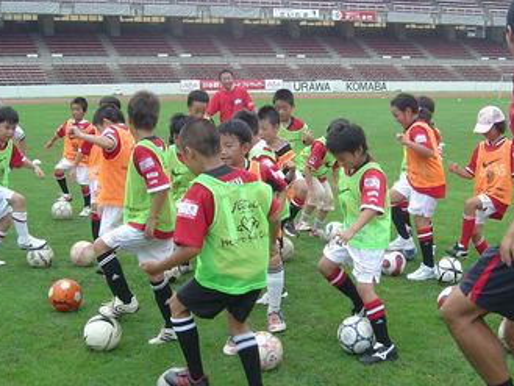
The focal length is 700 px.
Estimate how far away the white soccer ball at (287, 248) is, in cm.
861.7
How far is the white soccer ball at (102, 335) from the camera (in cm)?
566.4
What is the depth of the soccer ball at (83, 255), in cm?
834.4
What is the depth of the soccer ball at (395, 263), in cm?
800.0
